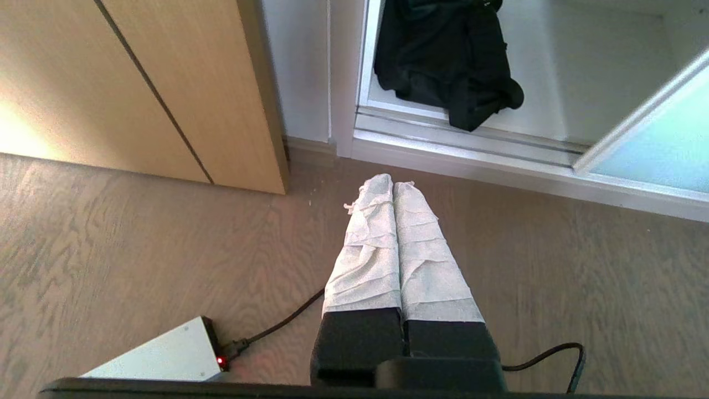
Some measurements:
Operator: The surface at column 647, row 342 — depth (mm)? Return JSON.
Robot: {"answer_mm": 703}
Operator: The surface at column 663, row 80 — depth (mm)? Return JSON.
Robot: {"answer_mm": 895}
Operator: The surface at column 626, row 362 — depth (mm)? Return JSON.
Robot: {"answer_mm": 684}
